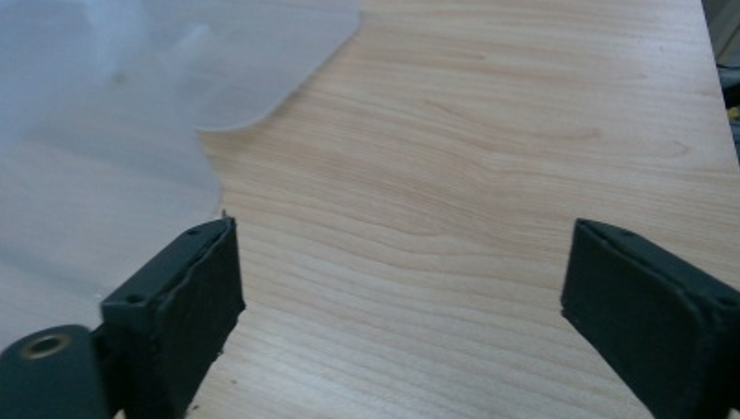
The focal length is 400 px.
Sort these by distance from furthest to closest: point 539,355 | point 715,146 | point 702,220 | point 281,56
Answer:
point 281,56 → point 715,146 → point 702,220 → point 539,355

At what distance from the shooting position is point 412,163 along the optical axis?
0.21m

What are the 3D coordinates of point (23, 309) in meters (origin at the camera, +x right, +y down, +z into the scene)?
(-0.155, 0.044, 0.176)

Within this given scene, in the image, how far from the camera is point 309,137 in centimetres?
23.4

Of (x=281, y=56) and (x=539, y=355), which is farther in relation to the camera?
(x=281, y=56)

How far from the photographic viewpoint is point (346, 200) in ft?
0.66

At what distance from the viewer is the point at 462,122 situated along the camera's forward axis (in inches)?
9.13

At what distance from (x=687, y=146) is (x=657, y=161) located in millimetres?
21

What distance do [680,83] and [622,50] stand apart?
0.04 metres

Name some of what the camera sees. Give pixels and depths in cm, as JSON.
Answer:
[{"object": "box wall", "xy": [69, 157], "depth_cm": 24.1}]

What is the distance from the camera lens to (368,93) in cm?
25.7

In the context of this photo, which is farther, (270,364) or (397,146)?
(397,146)

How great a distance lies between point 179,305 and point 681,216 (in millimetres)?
206

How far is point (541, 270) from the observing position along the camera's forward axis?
0.17 m

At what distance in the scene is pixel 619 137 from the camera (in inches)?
8.45

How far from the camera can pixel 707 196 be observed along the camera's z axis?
185 mm

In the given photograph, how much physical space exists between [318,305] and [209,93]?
0.18 metres

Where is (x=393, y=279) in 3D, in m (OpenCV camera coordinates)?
(0.010, 0.030, 0.171)
